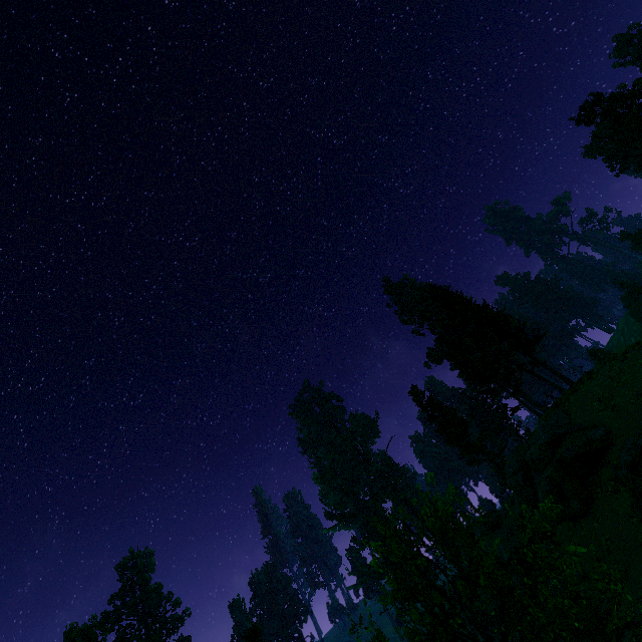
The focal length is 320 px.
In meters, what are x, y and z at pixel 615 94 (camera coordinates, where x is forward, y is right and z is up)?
(37.44, 34.34, 26.38)

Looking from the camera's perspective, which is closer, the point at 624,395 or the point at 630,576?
the point at 630,576

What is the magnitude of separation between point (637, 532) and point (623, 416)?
595 centimetres

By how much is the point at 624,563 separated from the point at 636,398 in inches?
351

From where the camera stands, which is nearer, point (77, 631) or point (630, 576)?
point (630, 576)

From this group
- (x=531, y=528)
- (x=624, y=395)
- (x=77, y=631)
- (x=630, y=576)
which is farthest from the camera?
(x=77, y=631)

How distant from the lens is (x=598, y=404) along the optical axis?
20.8 m

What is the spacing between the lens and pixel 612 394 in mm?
20188

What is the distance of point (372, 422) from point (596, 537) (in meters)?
54.8

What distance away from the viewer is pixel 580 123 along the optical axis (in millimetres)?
41438

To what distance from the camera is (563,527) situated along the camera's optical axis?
76.0 ft

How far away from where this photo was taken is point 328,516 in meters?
78.3

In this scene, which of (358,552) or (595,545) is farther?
(358,552)

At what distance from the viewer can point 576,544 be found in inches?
856

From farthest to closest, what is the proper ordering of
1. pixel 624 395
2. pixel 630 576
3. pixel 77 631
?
pixel 77 631, pixel 624 395, pixel 630 576

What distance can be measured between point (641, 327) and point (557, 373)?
163 feet

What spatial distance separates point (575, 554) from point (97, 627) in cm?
9040

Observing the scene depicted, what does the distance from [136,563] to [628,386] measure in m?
101

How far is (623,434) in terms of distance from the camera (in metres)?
18.6

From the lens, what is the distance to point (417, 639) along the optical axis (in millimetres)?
7320

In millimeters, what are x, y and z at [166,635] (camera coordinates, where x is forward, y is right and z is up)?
(68125, -32892, -66741)

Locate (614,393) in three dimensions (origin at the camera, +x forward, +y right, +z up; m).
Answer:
(20.09, 18.37, -4.55)

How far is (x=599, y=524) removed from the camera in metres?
19.2
